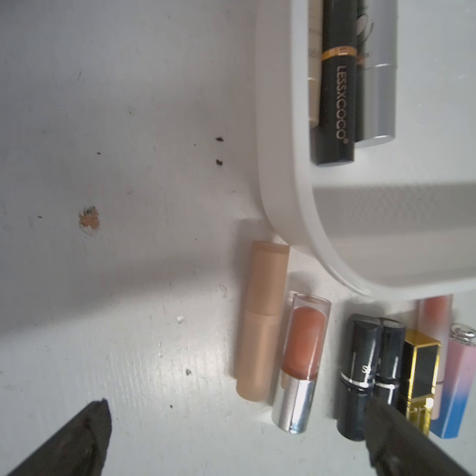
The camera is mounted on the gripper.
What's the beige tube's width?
about 2.2 cm
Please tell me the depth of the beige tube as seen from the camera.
about 15.0 cm
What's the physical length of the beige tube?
about 8.8 cm
